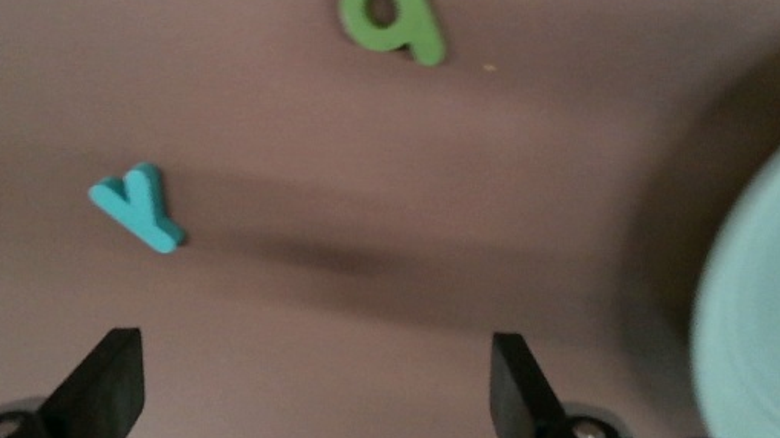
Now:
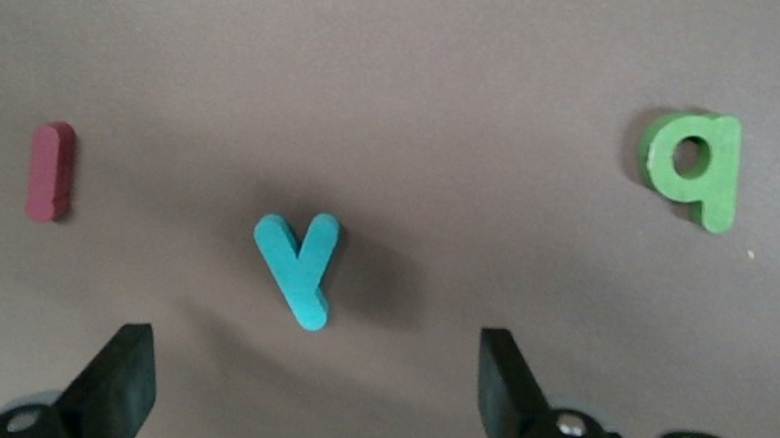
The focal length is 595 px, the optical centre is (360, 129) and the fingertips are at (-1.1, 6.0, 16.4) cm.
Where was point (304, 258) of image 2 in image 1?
[135, 203]
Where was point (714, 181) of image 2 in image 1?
[410, 22]
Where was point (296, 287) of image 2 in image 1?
[141, 226]
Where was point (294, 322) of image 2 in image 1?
[155, 251]
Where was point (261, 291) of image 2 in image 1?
[121, 238]
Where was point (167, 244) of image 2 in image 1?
[48, 225]
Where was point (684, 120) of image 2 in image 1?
out of view
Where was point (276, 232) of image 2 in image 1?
[105, 191]
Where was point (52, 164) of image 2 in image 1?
out of view
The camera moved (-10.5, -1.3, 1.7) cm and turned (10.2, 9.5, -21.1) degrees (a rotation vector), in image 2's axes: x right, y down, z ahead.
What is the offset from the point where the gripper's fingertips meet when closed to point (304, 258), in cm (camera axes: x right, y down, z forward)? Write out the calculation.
In image 1: (135, 203)
Lens distortion: small
With the camera's turn undone = (135, 203) rotated by (-10.2, -9.5, 21.1) degrees = (-27, 206)
Shift in x = -27 - 304 = -331 px
Pixels from centre = -27 - 360 = -387 px
Depth = (focal length × move right - pixels from centre × move ahead) / shift = (595 × (-10.5) - (-387) × 1.7) / (-331) = (-6247.5 - (-657.9)) / (-331) = -5589.6 / (-331) = 16.9 cm
Right of the camera = (x - centre x) × depth / focal length = (304 - 360) × 16.9 / 595 = -1.6 cm
Down from the camera = (y - centre y) × depth / focal length = (258 - 129) × 16.9 / 595 = 3.7 cm
Offset = (right, down, depth) - fingertips = (-1.6, 3.7, 16.9) - (-1.1, 6.0, 16.4) = (-0.5, -2.3, 0.5) cm
Between the fingers? no
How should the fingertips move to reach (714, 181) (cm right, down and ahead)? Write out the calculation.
In image 1: (410, 22)
Lens distortion: small
With the camera's turn undone = (410, 22) rotated by (-10.2, -9.5, 21.1) degrees = (328, 134)
Shift in x = 328 - 714 = -386 px
Pixels from centre = 328 - 360 = -32 px
Depth = (focal length × move right - pixels from centre × move ahead) / shift = (595 × (-10.5) - (-32) × 1.7) / (-386) = (-6247.5 - (-54.4)) / (-386) = -6193.1 / (-386) = 16.0 cm
Right of the camera = (x - centre x) × depth / focal length = (714 - 360) × 16.0 / 595 = 9.5 cm
Down from the camera = (y - centre y) × depth / focal length = (181 - 129) × 16.0 / 595 = 1.4 cm
Offset = (right, down, depth) - fingertips = (9.5, 1.4, 16.0) - (-1.1, 6.0, 16.4) = (10.6, -4.6, -0.4) cm
Between the fingers? no
